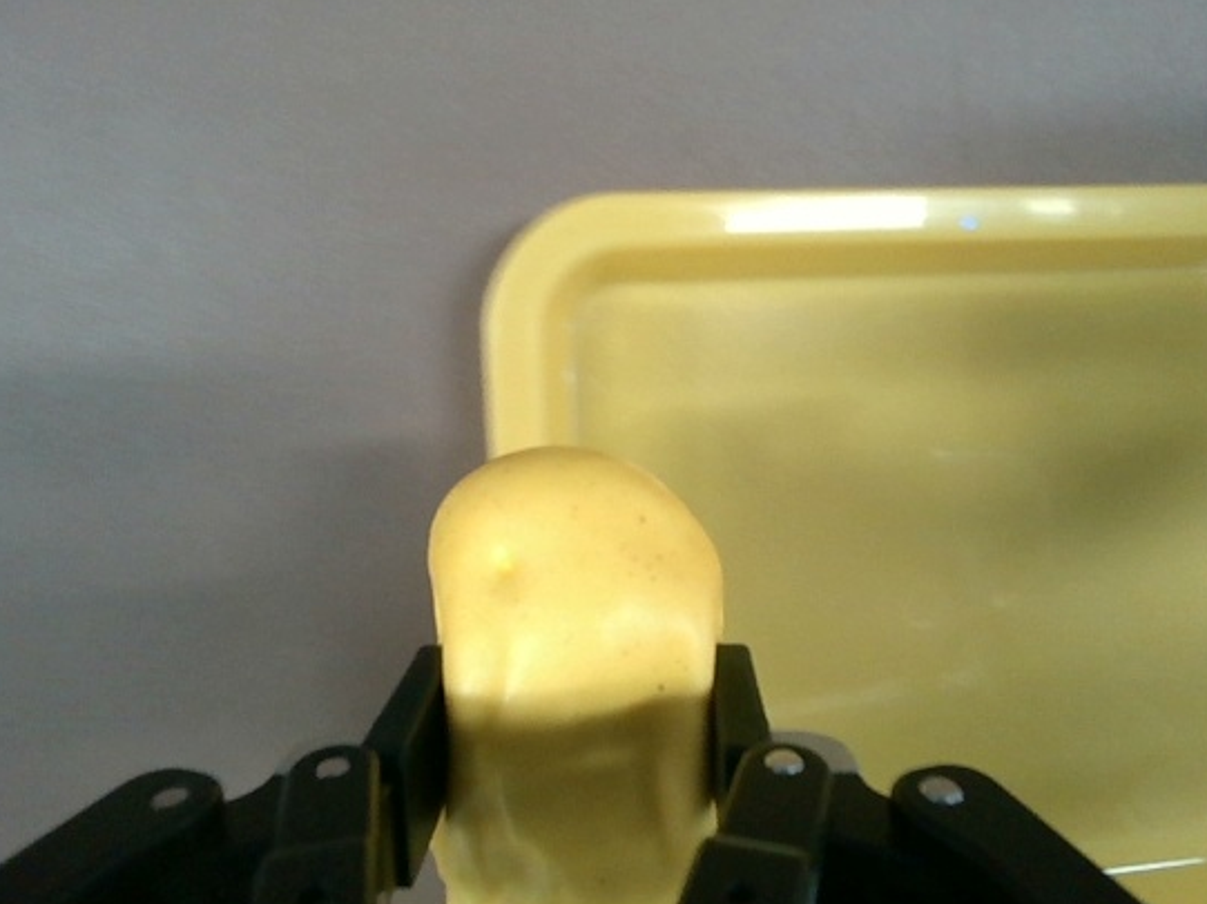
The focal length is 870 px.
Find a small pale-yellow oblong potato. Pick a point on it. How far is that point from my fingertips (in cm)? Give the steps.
Where the fingertips would meet: at (583, 729), depth ≈ 16.4 cm
Small pale-yellow oblong potato: at (578, 628), depth ≈ 13.5 cm
Forward = object depth - fingertip depth = 13.5 - 16.4 = -2.9 cm
Right of the fingertips ≈ 0.1 cm
Down from the fingertips ≈ -2.7 cm
Distance = sqrt(forward^2 + right^2 + down^2) = sqrt((-2.9)^2 + 0.1^2 + (-2.7)^2) = 4.0 cm
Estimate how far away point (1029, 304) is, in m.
0.278
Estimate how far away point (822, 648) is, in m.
0.284
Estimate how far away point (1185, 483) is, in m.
0.292
